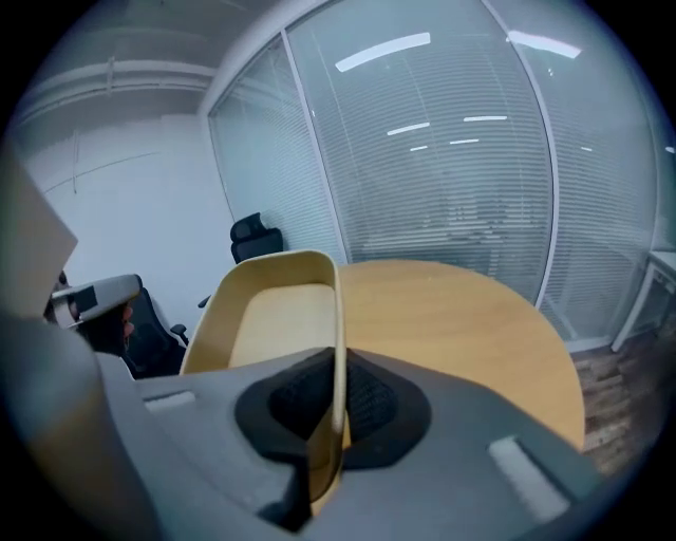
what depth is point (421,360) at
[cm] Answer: 26 centimeters
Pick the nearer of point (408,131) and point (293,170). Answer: point (408,131)
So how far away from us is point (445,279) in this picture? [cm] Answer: 48 centimeters
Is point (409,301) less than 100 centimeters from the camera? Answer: yes
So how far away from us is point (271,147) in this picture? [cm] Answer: 87 centimeters
